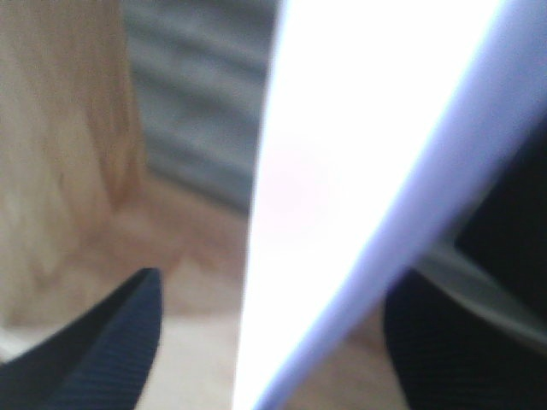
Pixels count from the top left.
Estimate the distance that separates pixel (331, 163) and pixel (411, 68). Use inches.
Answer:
~1.0 inches
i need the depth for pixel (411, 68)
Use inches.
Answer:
~2.6 inches
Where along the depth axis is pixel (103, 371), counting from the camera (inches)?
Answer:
~3.2 inches
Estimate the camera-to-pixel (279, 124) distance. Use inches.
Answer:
~4.3 inches
